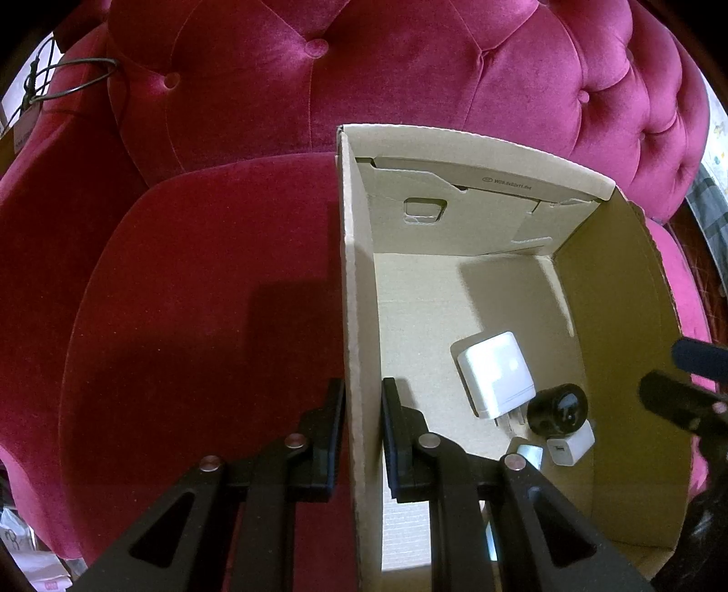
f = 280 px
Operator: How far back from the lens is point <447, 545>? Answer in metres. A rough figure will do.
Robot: 0.04 metres
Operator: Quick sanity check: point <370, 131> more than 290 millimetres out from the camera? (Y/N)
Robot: N
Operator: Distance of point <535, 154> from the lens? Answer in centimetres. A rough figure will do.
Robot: 13 centimetres
